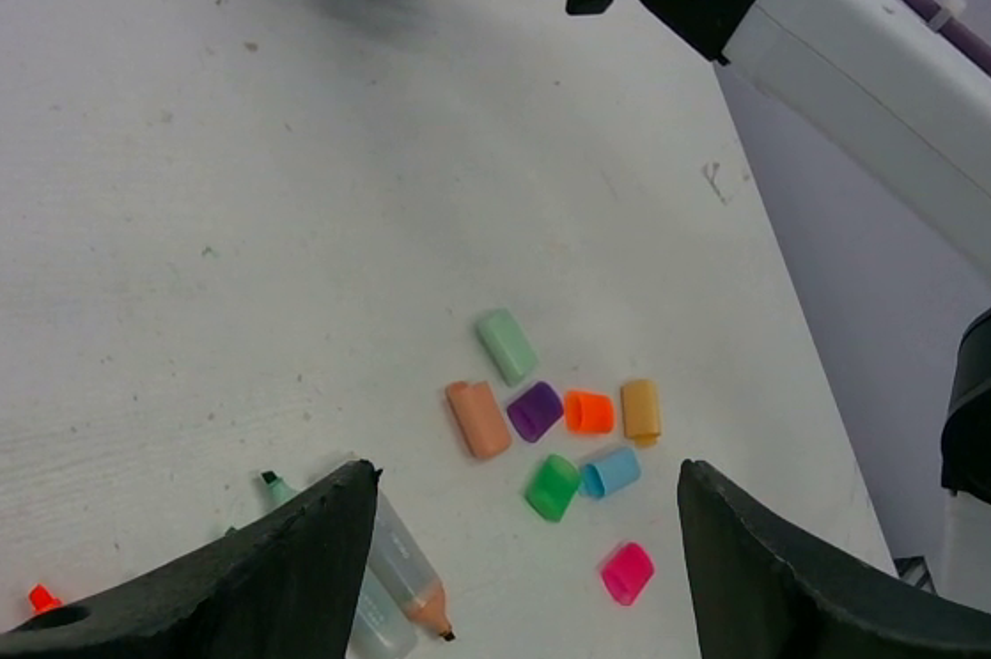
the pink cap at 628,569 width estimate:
1.1 inches
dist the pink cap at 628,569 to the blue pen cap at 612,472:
2.4 inches
